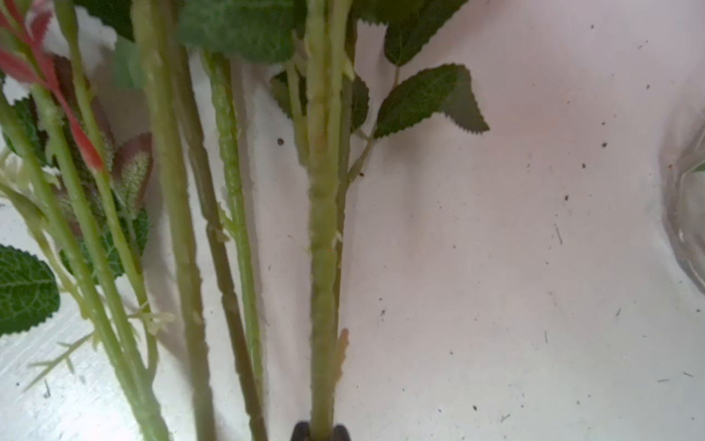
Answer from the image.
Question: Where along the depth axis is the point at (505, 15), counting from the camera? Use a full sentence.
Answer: The depth of the point at (505, 15) is 177 millimetres.

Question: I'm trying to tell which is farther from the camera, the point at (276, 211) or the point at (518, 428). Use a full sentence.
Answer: Of the point at (276, 211) and the point at (518, 428), the camera is farther from the point at (518, 428).

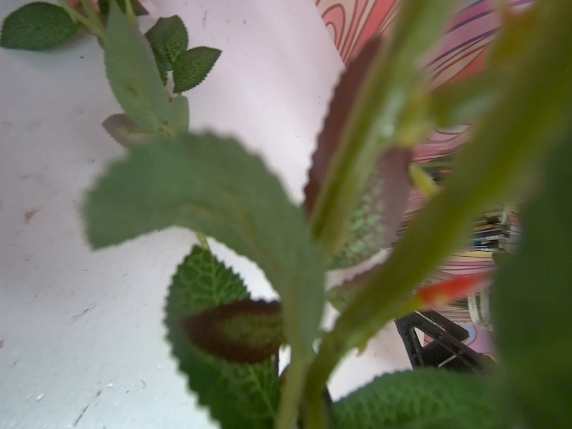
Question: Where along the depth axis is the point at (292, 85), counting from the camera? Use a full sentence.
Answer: The depth of the point at (292, 85) is 305 millimetres.

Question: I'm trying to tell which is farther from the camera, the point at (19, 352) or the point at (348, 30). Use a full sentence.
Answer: Of the point at (19, 352) and the point at (348, 30), the camera is farther from the point at (348, 30).

